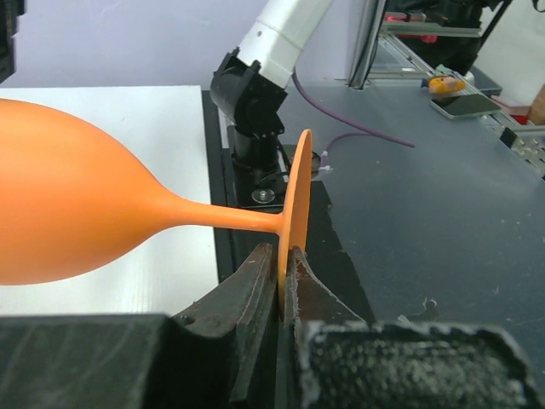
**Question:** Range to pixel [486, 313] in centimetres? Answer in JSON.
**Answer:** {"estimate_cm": 38.4}

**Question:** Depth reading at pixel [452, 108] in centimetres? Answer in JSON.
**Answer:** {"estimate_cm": 72.5}

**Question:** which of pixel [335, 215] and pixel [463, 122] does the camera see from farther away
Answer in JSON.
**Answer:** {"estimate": "pixel [463, 122]"}

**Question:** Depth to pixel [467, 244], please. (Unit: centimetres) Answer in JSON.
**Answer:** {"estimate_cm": 45.9}

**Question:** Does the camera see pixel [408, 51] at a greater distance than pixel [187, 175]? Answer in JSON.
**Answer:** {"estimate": true}

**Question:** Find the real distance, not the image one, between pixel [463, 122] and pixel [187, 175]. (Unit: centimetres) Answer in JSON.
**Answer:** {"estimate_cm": 53.6}

